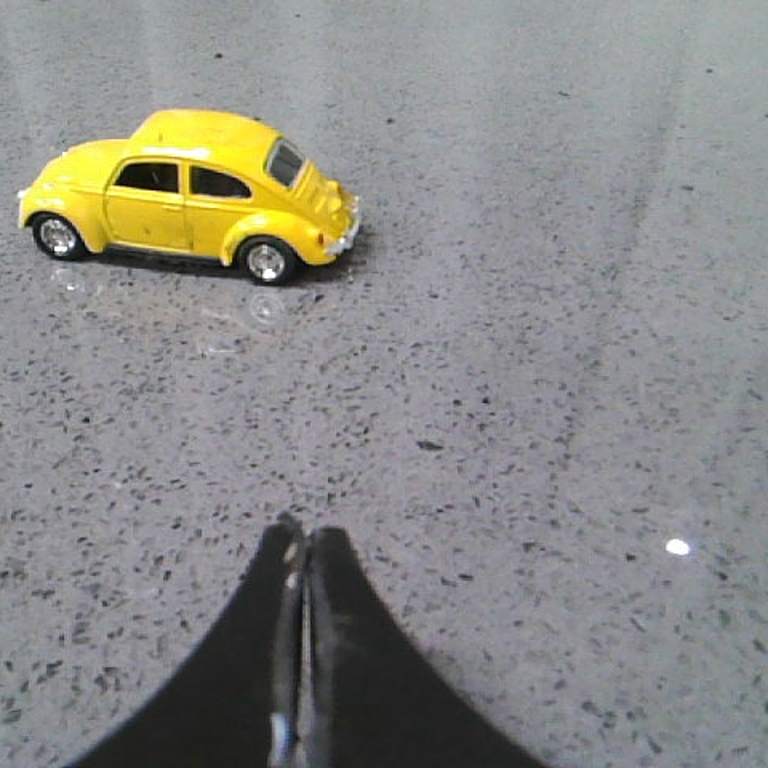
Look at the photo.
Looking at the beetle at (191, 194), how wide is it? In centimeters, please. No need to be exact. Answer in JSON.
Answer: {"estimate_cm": 5}
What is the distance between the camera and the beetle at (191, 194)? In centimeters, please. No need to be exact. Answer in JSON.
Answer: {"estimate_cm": 24}
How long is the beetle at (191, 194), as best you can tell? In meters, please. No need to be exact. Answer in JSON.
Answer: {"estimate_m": 0.11}
